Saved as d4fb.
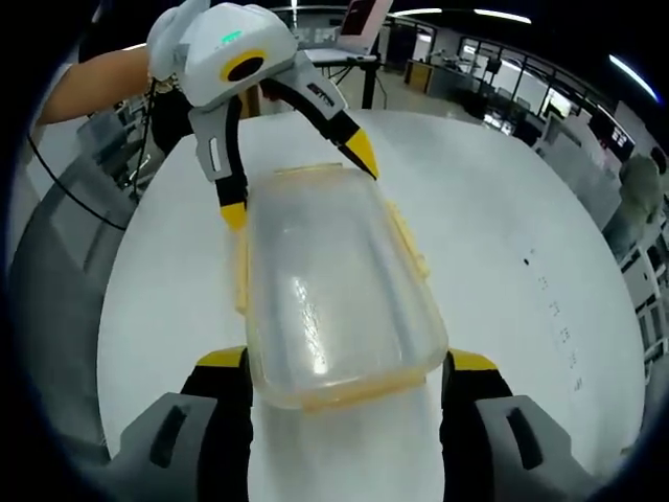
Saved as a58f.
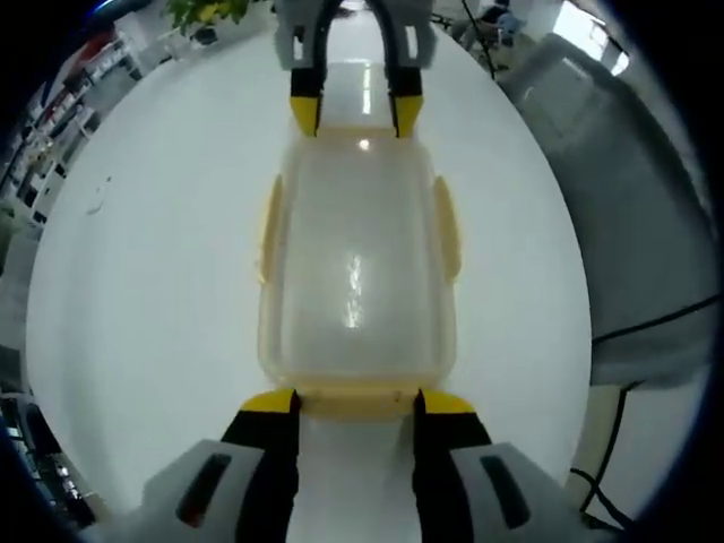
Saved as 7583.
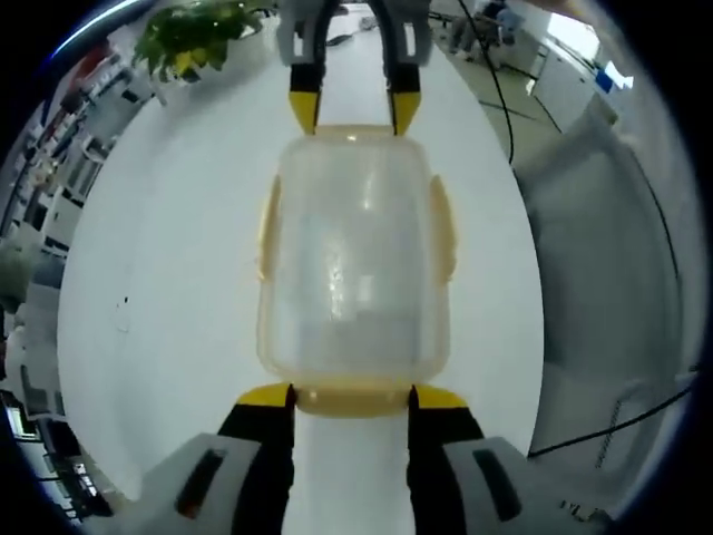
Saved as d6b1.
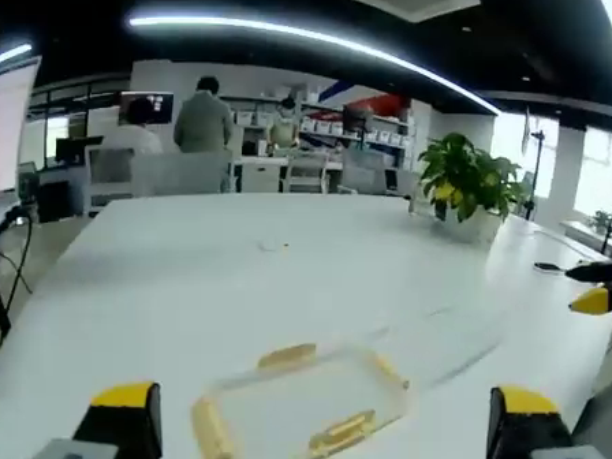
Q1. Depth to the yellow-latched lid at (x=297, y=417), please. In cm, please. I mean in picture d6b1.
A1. About 21.2 cm

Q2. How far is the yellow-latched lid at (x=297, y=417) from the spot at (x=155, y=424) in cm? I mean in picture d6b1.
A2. About 17.4 cm

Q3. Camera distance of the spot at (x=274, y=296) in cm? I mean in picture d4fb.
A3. About 11.9 cm

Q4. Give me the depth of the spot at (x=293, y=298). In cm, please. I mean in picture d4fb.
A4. About 11.9 cm

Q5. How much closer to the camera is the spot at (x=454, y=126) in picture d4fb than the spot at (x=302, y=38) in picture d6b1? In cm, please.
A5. 402.8 cm

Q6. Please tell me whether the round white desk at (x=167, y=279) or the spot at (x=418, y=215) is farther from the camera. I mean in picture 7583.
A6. The round white desk at (x=167, y=279)

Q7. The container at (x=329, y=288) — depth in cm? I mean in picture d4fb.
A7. About 12.4 cm

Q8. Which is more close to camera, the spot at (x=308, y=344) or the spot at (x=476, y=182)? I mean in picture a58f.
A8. The spot at (x=308, y=344)

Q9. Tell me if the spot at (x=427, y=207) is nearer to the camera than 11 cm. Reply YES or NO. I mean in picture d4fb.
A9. NO

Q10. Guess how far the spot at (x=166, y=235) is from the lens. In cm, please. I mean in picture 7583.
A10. About 26.6 cm

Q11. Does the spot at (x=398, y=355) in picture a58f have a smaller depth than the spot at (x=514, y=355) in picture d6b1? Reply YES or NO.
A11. YES

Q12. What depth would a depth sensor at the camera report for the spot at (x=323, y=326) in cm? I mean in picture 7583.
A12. About 16.7 cm

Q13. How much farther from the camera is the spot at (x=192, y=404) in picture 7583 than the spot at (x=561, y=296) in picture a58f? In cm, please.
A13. 6.7 cm

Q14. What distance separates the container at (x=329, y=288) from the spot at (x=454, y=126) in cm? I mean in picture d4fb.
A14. About 64.0 cm

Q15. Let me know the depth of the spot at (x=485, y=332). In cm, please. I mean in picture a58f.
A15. About 13.0 cm

